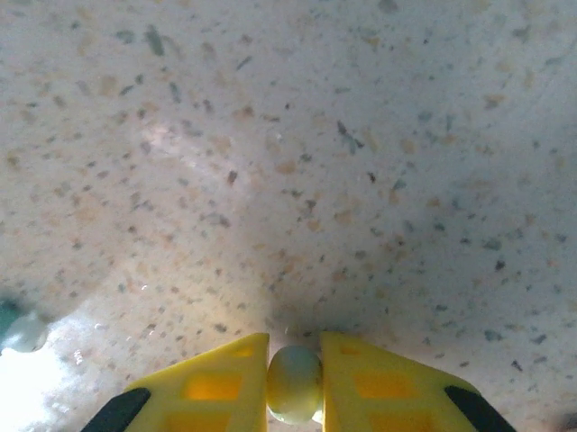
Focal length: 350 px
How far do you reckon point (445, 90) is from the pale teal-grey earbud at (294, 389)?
The direct distance between point (445, 90) and the pale teal-grey earbud at (294, 389) works out to 7.2cm.
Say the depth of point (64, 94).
In camera coordinates, point (64, 94) has a depth of 7.5cm.
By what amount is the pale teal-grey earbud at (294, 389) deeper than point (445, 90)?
Compared with point (445, 90), the pale teal-grey earbud at (294, 389) is farther from the lens by 2.4cm.
